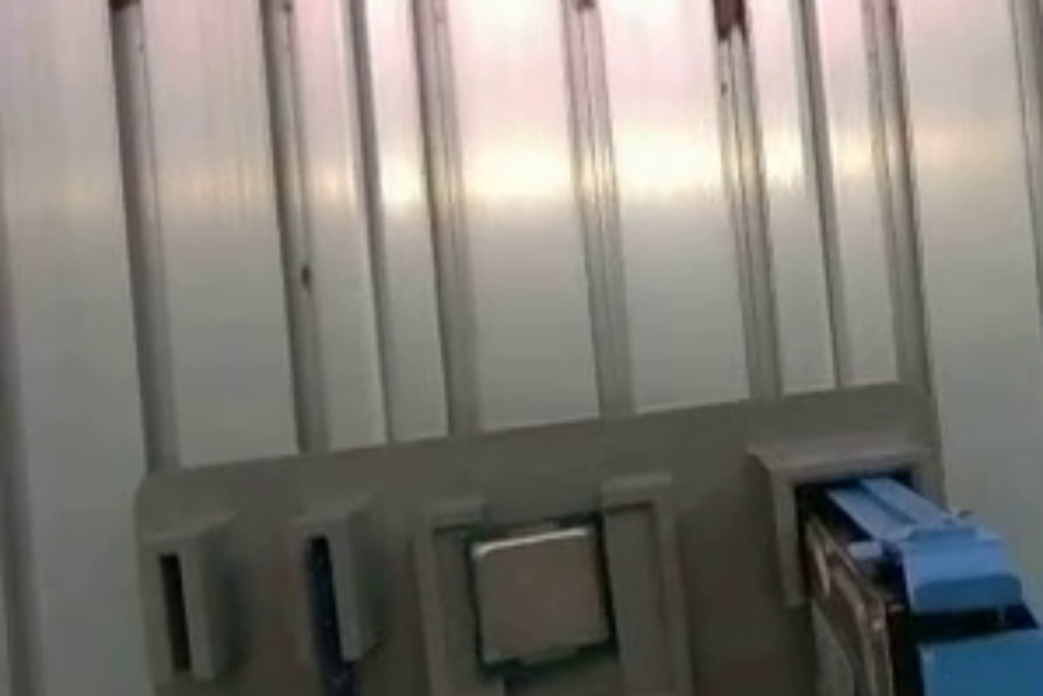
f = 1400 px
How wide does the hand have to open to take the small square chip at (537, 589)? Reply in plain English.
From the image, the width of the small square chip at (537, 589) is estimated at 3.1 cm.
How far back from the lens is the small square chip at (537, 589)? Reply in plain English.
The distance between the lens and the small square chip at (537, 589) is 34.8 cm.
